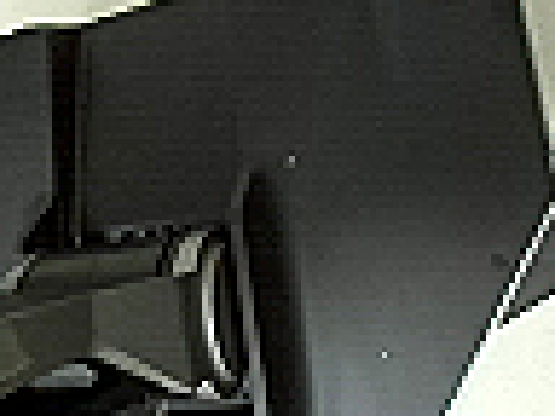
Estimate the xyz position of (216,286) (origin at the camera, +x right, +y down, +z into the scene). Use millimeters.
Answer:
(-41, 53, 351)

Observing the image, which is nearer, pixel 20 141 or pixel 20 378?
pixel 20 378

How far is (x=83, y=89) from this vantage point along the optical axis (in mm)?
533

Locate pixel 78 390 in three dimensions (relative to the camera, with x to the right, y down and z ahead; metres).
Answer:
(-0.112, 0.102, 0.286)

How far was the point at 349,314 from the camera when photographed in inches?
15.30

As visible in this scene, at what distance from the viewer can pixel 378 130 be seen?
404 millimetres

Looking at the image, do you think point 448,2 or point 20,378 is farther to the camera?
point 448,2

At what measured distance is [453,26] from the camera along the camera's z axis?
0.399 m

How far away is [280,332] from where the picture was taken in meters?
0.393

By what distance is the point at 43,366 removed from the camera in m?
0.220

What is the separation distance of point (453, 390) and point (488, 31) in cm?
26.0

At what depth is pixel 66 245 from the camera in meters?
0.493

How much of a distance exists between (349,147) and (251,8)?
147mm

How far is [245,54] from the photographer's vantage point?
1.425 feet

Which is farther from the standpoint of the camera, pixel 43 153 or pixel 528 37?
pixel 43 153

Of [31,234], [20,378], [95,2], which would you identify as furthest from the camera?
[95,2]

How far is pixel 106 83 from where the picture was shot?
528 millimetres

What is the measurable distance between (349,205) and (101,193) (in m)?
0.253

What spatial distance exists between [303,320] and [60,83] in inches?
13.40

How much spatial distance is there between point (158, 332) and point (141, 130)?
25.8 centimetres

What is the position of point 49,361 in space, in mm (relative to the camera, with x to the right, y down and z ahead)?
(-101, 68, 225)

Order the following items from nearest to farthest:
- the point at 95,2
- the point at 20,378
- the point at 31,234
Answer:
the point at 20,378
the point at 31,234
the point at 95,2

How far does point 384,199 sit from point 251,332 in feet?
0.458
